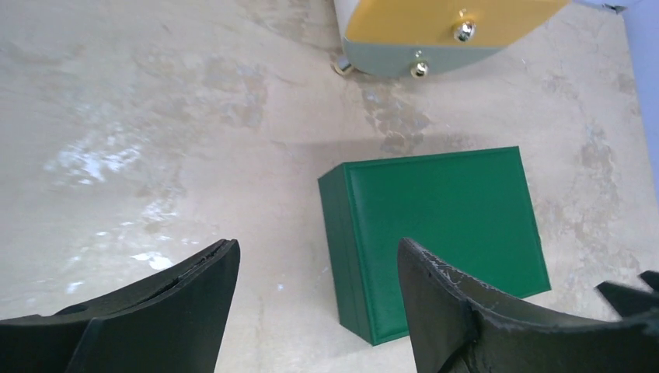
distance from fingertips to the green box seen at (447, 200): 23.6 centimeters
